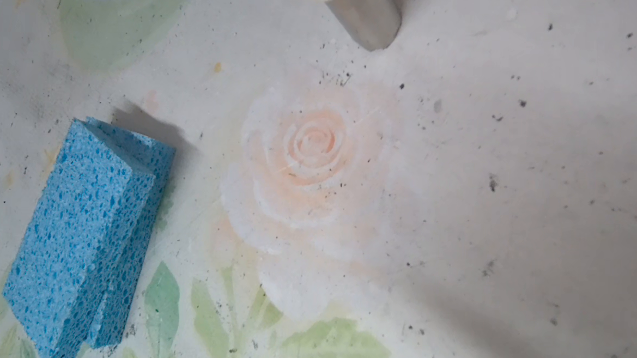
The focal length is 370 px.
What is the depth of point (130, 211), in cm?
20.2
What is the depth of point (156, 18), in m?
0.251
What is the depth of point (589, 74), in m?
0.133
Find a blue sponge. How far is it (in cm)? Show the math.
Location: (98, 184)
Opposite edges: (31, 338), (118, 144)
Span in the image = √((118 - 31)² + (338 - 144)²) = 213 px
Physical span ≈ 12.0 cm
Distance = focal length · physical span / span in the image = 370 · 12.0 / 213 = 20.8 cm
